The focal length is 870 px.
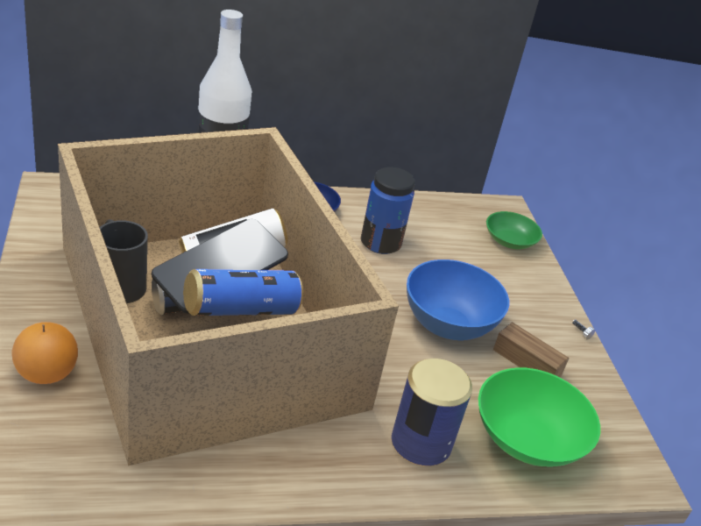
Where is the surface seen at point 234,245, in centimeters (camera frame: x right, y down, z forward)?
(-14.5, -2.2, 108.8)

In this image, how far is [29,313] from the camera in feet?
3.67

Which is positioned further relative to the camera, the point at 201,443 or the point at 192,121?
the point at 192,121

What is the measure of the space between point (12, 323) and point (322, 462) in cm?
43.3

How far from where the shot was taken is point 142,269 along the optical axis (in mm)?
1142

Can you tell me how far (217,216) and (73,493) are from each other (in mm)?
494

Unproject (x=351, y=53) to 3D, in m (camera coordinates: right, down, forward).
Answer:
(0.002, -0.367, 1.535)

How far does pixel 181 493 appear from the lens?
938 millimetres

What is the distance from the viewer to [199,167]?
1.22 m

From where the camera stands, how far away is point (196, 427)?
963 mm

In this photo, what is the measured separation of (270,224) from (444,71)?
24.00 inches

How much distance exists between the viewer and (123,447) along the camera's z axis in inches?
38.20

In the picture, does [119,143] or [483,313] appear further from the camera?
[483,313]

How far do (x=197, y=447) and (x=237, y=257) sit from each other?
236 millimetres

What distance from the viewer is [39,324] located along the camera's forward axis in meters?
1.01

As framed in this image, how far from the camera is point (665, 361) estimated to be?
234.5 centimetres

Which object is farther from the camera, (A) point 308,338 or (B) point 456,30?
(B) point 456,30
